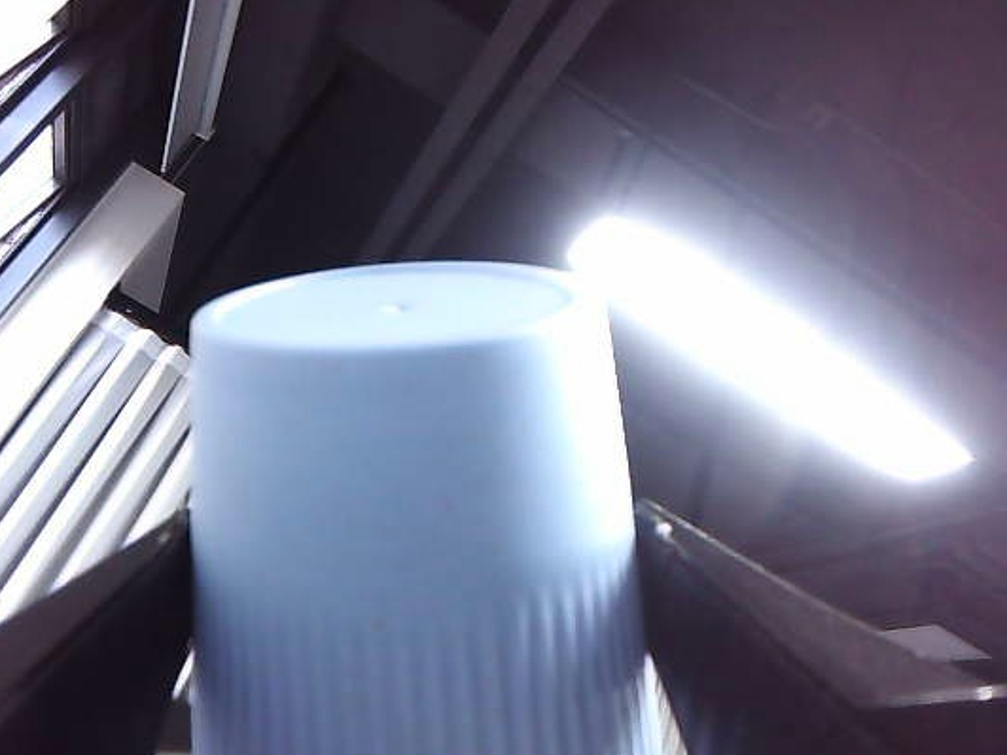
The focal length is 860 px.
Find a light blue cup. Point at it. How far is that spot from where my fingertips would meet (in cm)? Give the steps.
Where the fingertips would meet: at (414, 534), depth ≈ 13.3 cm
Light blue cup: at (421, 644), depth ≈ 9.8 cm
Ahead = object depth - fingertip depth = 9.8 - 13.3 = -3.5 cm
Right of the fingertips ≈ 0.1 cm
Down from the fingertips ≈ 0.5 cm
Distance = sqrt(ahead^2 + right^2 + down^2) = sqrt((-3.5)^2 + 0.1^2 + 0.5^2) = 3.5 cm
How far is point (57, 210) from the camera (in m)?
3.381
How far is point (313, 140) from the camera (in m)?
3.798
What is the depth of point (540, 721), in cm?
10.1
